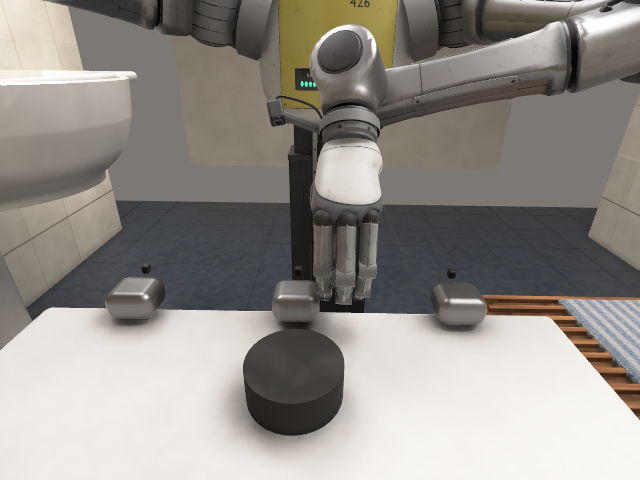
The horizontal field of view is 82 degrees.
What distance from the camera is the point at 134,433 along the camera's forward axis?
0.286 metres

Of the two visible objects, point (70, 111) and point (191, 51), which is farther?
point (191, 51)

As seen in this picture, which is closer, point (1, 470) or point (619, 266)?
point (1, 470)

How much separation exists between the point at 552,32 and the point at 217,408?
49.2 cm

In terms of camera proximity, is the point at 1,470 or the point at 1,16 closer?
the point at 1,470

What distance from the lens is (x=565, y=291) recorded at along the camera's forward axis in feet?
6.689

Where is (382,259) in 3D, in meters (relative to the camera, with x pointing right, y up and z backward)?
(0.396, -0.123, -2.345)

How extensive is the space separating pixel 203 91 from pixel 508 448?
4.353m

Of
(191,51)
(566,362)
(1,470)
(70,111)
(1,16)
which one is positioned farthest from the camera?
(191,51)

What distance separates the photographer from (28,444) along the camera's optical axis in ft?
0.909

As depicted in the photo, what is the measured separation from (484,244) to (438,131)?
6.675 ft

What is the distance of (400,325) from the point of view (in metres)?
0.406

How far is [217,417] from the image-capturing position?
300 millimetres

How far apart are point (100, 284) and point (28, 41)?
50.06 inches

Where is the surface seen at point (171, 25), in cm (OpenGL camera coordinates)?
(-25.7, 37.1, -64.1)

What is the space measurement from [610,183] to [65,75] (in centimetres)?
302.1

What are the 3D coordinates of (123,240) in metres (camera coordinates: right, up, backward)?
(-1.353, -0.003, -2.551)

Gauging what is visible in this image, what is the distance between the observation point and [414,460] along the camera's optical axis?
0.269m

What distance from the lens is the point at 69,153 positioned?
87.6cm

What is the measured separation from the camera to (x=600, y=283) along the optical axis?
211.7 cm

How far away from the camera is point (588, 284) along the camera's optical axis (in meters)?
2.106

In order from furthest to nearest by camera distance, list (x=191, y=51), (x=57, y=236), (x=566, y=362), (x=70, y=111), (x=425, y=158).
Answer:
(x=425, y=158) → (x=191, y=51) → (x=57, y=236) → (x=70, y=111) → (x=566, y=362)

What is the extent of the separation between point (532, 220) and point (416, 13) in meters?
2.761
